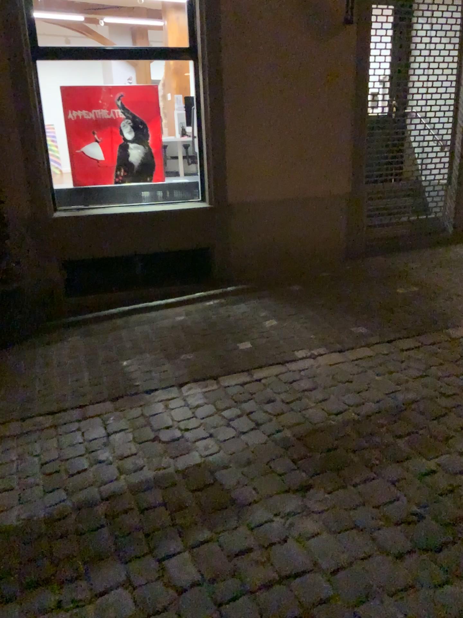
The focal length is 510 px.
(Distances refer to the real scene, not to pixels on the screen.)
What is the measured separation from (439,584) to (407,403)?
1256mm

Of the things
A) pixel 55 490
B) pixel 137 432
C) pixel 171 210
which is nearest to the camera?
pixel 55 490

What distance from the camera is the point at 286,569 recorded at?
1.80 meters

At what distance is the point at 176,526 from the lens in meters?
2.07

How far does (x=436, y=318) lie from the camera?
4.02m

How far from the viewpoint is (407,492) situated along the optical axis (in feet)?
6.95

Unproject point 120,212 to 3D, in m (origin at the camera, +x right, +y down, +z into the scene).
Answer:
(-1.03, -0.84, 4.82)

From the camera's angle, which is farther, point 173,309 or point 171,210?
point 171,210

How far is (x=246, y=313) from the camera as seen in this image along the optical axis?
442cm

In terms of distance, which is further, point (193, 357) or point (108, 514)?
point (193, 357)

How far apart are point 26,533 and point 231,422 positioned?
115 centimetres

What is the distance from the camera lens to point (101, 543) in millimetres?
2027

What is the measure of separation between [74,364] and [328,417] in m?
1.96

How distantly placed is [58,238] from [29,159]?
2.37 ft

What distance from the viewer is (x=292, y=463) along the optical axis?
7.89 ft

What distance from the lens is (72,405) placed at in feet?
10.6

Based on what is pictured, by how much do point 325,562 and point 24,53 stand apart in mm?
4384

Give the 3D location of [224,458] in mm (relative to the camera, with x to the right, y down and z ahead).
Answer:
(-30, 760, 2498)

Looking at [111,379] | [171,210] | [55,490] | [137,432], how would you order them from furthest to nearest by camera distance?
[171,210] → [111,379] → [137,432] → [55,490]

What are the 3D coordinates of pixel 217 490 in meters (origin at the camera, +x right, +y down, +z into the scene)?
(-0.06, 0.83, 2.26)

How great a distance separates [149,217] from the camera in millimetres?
4941

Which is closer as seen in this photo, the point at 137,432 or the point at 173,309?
the point at 137,432

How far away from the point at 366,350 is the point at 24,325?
277 cm
